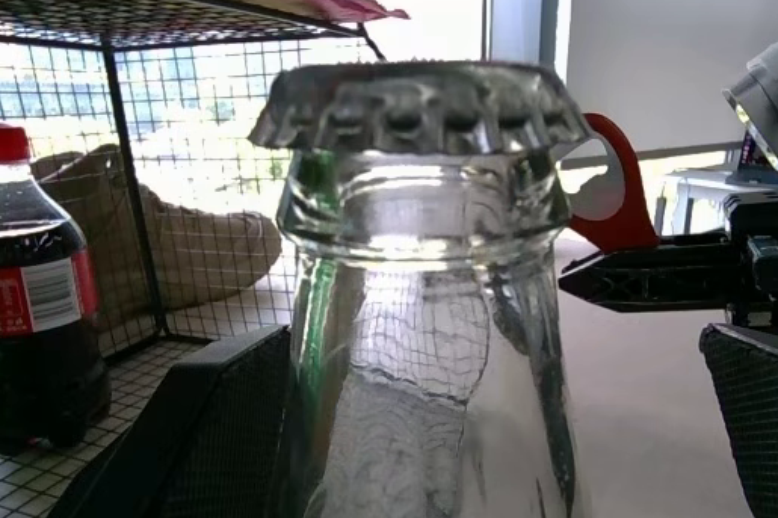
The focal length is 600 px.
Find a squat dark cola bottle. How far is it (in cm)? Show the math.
Position in the image: (35, 369)
Opposite edges: (17, 127), (41, 437)
Span in the image = √((41 − 17)² + (437 − 127)²) = 311 px
True span ≈ 15.0 cm
Depth = focal length × true span / span in the image = 600 × 15.0 / 311 = 28.9 cm
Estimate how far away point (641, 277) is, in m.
0.237
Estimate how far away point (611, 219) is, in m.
0.244
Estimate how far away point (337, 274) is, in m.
0.076
